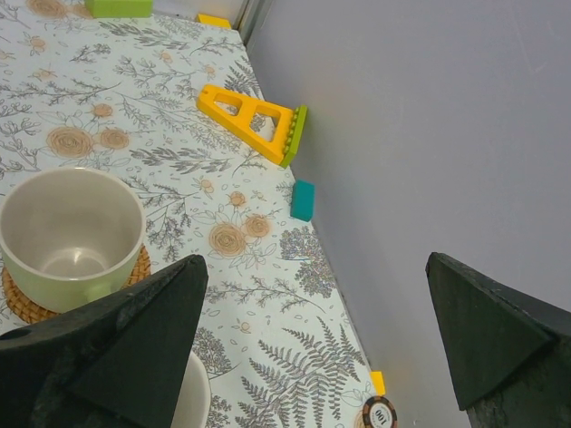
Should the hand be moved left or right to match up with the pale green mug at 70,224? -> Left
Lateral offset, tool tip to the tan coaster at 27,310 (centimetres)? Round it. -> Left: 22 centimetres
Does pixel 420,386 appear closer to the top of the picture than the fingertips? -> No
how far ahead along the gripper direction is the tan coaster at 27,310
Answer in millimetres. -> 51 millimetres
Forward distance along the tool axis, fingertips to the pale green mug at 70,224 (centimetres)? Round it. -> 10 centimetres
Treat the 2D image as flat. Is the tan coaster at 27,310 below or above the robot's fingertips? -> Below
